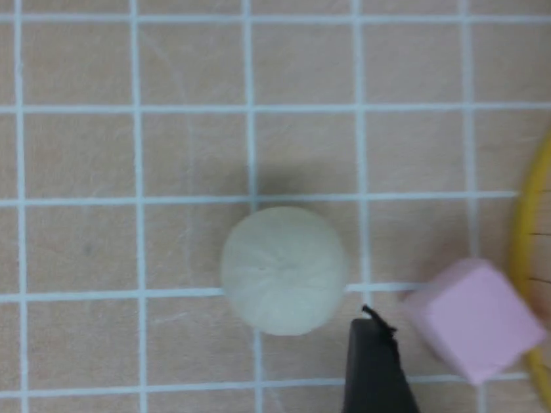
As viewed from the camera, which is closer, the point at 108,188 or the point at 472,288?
the point at 472,288

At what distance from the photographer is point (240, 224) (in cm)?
22.9

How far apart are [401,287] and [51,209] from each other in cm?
15.2

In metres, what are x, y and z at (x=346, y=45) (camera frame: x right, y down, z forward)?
(0.031, -0.070, 0.261)

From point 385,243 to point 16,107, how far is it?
0.548 feet

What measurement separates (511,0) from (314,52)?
0.298 ft

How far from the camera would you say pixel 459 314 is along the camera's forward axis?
0.721ft

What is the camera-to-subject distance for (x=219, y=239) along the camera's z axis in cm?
25.2

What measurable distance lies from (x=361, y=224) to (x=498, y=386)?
9.1 centimetres

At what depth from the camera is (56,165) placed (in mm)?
249

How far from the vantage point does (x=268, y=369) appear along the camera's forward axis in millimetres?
250

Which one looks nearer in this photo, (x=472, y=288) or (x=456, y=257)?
(x=472, y=288)

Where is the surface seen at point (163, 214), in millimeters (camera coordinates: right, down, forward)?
(-47, 3, 251)

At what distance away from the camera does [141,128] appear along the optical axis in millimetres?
253

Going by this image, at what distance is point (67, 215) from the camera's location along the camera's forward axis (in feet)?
0.814

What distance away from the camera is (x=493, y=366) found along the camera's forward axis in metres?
0.219

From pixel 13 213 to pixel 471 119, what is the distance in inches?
7.87

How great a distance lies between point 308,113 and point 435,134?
0.184ft

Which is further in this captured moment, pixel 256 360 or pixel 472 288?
pixel 256 360

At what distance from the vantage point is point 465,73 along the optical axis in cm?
26.4

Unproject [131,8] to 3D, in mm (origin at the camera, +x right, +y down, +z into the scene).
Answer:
(-62, -85, 256)
